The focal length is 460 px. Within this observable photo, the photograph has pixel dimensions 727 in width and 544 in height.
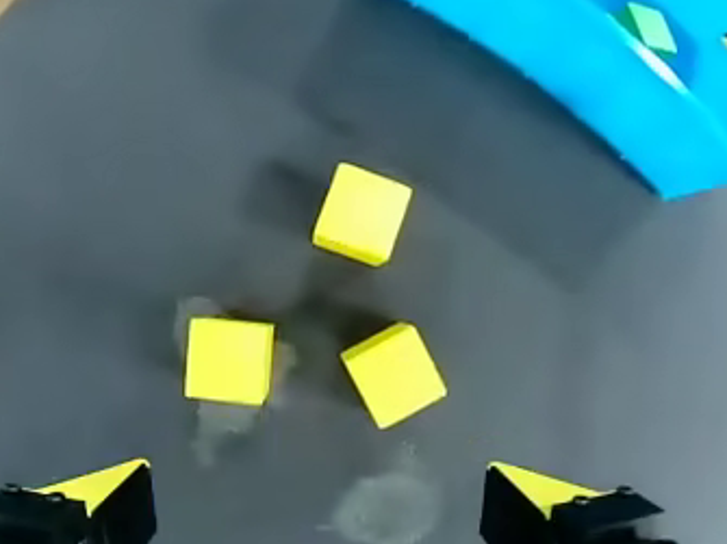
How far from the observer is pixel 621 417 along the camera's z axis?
214 millimetres

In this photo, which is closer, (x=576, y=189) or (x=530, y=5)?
(x=530, y=5)

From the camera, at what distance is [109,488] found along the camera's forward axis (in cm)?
7.6

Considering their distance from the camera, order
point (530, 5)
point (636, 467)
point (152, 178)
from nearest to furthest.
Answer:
1. point (530, 5)
2. point (152, 178)
3. point (636, 467)

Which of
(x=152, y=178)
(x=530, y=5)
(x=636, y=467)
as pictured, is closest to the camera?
(x=530, y=5)

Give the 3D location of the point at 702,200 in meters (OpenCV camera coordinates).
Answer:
(0.220, -0.050, 0.234)

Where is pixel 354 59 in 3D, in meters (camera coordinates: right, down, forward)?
(-0.002, -0.105, 0.209)

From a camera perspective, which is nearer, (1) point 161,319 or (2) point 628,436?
(1) point 161,319

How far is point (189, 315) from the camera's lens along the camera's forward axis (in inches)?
7.46

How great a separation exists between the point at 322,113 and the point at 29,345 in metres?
0.182

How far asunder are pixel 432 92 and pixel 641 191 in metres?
0.132

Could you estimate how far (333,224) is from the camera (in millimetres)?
170

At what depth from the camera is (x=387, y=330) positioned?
19.4 cm

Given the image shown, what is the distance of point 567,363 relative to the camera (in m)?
0.211

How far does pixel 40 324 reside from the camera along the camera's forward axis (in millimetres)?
179

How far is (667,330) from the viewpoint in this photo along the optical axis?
0.222 meters

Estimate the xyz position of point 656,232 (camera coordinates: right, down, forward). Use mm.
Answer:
(170, -25, 225)

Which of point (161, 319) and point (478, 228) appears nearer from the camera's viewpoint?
point (161, 319)

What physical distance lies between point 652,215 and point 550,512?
21.5 centimetres

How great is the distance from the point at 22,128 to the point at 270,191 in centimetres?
14.4

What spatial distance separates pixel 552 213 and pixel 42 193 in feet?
0.835

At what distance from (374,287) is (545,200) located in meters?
0.098

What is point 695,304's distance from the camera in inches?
8.93
